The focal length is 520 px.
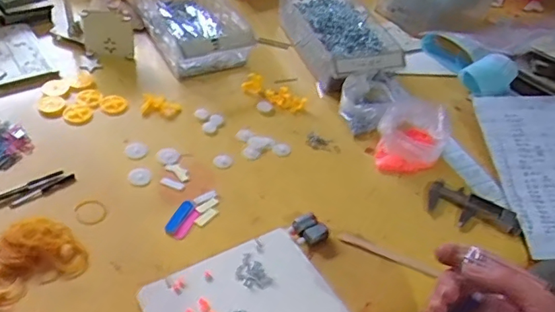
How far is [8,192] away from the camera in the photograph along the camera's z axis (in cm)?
60.2

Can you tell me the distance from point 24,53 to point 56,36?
0.215ft

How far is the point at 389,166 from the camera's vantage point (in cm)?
70.2

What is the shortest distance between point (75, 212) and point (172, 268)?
5.30 inches

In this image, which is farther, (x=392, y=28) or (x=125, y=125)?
(x=392, y=28)

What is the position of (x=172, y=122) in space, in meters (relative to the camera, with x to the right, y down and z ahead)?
(-0.147, -0.047, 0.730)

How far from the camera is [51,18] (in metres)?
0.885

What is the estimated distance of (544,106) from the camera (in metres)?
0.803

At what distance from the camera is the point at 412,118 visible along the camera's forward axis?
0.723 meters

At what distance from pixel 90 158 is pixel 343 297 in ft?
1.157

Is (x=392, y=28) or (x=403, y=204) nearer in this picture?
(x=403, y=204)

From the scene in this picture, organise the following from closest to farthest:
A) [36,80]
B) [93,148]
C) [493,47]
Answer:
[93,148], [36,80], [493,47]

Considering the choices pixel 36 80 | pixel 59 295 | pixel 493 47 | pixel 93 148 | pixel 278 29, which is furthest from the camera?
pixel 278 29

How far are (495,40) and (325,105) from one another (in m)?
0.308

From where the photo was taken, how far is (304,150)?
71.7cm

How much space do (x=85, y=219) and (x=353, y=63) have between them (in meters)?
0.441

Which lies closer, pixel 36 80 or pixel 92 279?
pixel 92 279

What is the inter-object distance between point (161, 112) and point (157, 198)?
0.158 metres

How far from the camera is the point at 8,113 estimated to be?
0.700 m

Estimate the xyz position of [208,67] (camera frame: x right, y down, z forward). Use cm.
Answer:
(-10.5, -13.5, 79.4)

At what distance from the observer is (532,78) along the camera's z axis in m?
0.840

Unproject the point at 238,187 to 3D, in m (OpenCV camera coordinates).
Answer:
(-0.049, 0.039, 0.656)

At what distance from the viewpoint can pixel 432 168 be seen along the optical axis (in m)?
0.695
